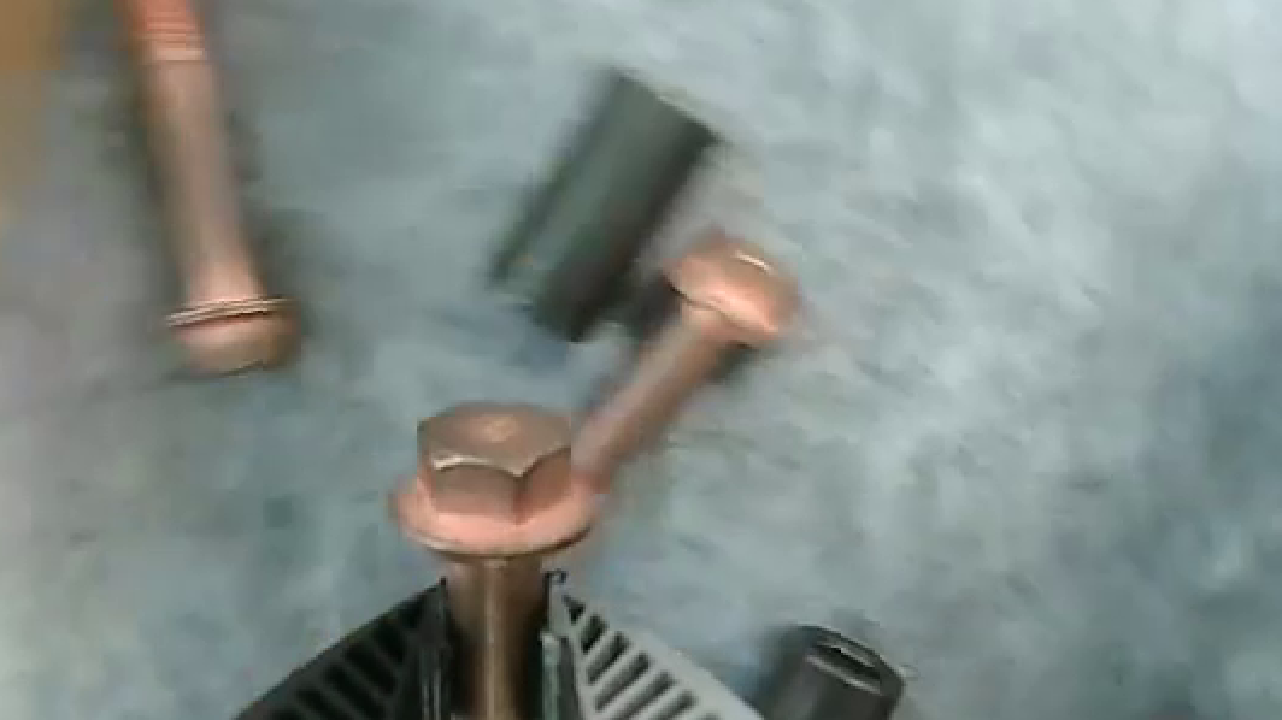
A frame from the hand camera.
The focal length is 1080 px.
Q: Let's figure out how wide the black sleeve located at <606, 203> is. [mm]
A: 17 millimetres.
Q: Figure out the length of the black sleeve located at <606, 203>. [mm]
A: 33 millimetres.
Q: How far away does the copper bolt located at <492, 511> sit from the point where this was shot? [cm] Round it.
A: 11 centimetres.
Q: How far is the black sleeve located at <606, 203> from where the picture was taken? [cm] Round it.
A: 15 centimetres.
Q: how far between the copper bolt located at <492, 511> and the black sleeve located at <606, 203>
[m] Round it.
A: 0.06 metres.
